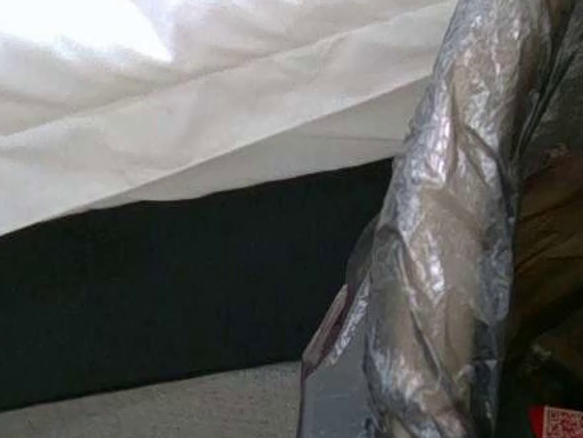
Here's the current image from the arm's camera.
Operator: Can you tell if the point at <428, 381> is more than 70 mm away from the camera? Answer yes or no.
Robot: yes
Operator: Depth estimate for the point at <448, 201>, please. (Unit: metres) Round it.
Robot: It's 0.10 m away.
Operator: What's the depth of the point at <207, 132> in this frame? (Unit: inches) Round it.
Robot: 13 in, roughly.
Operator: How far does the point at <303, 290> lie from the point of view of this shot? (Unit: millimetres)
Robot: 450 mm, roughly.
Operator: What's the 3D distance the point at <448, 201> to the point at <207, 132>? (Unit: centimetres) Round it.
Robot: Roughly 24 cm in a straight line.
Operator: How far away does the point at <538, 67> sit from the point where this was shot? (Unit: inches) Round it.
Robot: About 4 in from the camera.
